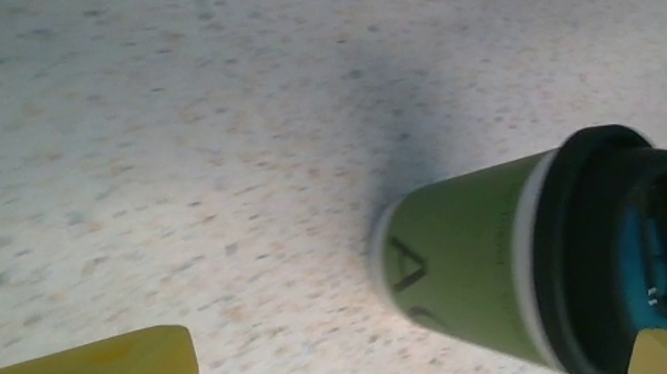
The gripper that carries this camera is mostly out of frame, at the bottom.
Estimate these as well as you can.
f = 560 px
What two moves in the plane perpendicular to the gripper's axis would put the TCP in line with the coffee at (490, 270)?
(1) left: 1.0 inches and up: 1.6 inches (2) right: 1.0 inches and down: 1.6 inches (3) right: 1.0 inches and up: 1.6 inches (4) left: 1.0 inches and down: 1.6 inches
2
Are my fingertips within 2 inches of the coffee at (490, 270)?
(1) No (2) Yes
1
